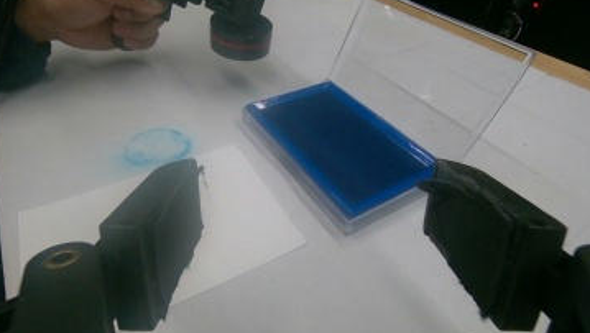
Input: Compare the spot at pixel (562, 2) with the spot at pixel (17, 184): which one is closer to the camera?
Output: The spot at pixel (17, 184).
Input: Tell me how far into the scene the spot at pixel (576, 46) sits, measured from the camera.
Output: 1552 mm.
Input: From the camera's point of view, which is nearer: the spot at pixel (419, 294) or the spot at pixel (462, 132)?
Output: The spot at pixel (419, 294).
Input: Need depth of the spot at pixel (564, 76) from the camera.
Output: 406 mm.
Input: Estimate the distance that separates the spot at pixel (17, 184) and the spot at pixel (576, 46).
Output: 1980 mm.
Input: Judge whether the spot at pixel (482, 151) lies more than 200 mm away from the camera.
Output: Yes.
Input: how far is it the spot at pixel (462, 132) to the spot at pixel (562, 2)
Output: 1820 mm.
